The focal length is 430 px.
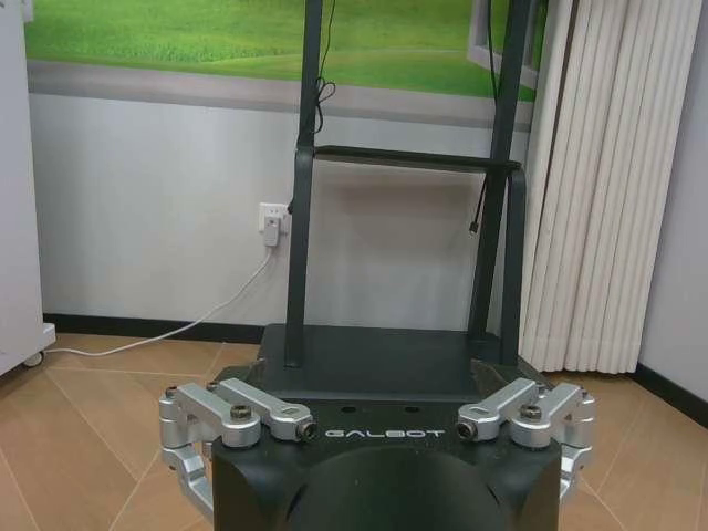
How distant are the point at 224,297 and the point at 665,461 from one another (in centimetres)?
116.5

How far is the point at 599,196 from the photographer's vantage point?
45.52 inches

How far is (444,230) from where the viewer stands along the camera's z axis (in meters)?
1.306

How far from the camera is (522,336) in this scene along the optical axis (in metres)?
1.214

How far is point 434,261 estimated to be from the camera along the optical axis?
1.324 metres

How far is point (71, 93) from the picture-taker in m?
1.177

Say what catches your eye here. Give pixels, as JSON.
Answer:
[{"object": "white cable", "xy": [212, 310]}]

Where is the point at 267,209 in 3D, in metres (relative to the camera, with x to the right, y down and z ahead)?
(-0.235, -0.173, 1.261)

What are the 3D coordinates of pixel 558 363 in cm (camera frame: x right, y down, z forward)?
(60.3, 27.1, 123.5)

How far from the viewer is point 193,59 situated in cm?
117.5

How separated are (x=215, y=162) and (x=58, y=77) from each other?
0.467 meters

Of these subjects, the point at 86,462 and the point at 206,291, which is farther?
the point at 206,291

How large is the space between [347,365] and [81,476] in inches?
22.09

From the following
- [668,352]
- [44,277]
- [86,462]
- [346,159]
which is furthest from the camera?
[44,277]

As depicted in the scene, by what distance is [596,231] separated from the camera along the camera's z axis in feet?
3.849

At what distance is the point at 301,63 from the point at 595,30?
0.759 meters

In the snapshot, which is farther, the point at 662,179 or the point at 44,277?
the point at 44,277

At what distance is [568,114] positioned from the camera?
1.112 meters
